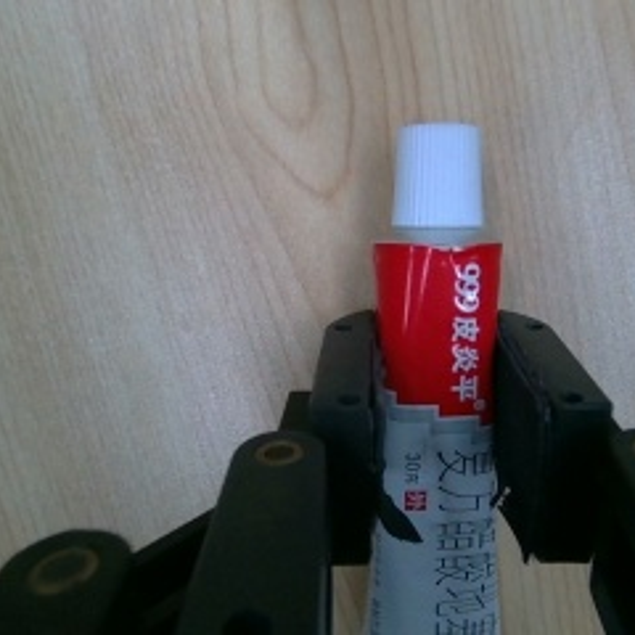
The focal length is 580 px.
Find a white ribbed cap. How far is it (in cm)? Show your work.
Position in the image: (437, 183)
Opposite edges: (437, 123), (437, 226)
Apparent size = 226 - 123 = 103 px
True size: about 1.4 cm
Depth = focal length * true size / apparent size = 580 * 1.4 / 103 = 7.9 cm
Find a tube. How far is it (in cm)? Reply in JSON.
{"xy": [437, 466], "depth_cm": 8.3}
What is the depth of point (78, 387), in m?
0.11
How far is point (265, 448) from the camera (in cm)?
6.9
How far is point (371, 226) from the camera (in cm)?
10.7
